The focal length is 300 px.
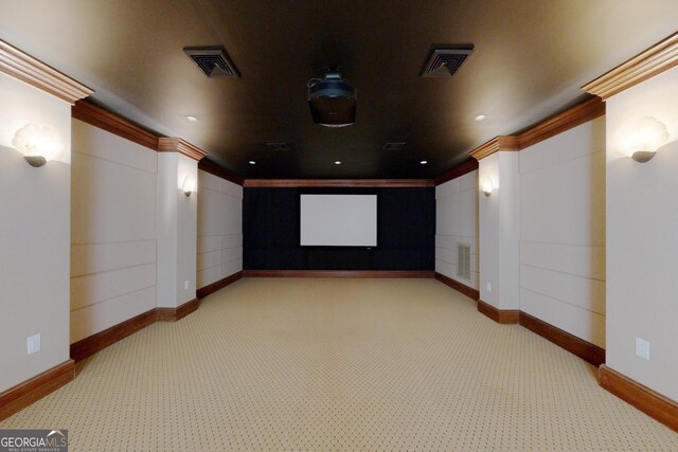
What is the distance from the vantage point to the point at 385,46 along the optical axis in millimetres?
1993

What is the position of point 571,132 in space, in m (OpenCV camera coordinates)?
(2.43, -0.97, 3.16)

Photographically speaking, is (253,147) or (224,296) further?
(224,296)

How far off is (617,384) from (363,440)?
201cm

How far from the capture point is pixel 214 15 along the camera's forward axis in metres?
1.73

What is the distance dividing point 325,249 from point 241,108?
16.3ft

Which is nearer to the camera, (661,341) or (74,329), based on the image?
(661,341)

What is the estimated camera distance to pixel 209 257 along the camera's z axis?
19.0ft

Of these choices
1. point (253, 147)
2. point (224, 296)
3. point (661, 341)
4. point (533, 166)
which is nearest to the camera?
point (661, 341)

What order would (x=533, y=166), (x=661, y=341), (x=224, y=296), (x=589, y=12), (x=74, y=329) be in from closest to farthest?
(x=589, y=12), (x=661, y=341), (x=74, y=329), (x=533, y=166), (x=224, y=296)

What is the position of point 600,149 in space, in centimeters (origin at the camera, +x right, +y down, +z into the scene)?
(246, -72, 286)

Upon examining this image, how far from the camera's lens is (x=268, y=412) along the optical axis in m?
2.09

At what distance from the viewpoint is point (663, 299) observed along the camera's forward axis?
2.03 m

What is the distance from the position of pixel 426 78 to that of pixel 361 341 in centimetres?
269

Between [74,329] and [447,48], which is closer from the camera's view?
[447,48]

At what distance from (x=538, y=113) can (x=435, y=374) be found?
285 cm

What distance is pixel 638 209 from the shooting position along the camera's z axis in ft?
7.16

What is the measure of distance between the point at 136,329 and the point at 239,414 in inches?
96.3

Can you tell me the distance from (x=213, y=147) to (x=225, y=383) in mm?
3428

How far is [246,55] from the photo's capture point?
2.12 meters

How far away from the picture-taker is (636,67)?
6.95 feet

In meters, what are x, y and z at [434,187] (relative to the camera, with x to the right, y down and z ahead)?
(2.38, -0.95, 7.52)

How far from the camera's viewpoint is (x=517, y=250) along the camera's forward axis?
4.05m
